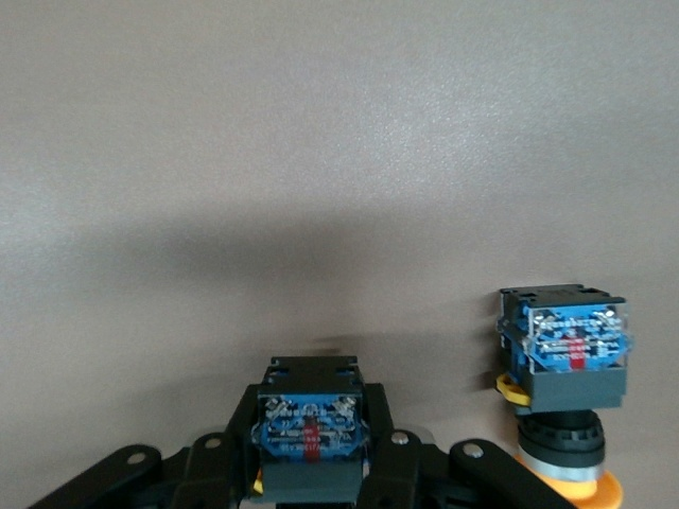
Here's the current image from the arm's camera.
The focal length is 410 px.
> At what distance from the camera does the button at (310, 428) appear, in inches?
5.1 in
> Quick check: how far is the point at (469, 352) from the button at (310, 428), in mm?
70 mm
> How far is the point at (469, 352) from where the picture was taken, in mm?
161 mm
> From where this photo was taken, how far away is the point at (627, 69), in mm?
143 mm
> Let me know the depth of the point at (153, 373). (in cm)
16.7 cm
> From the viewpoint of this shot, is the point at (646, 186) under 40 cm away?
yep
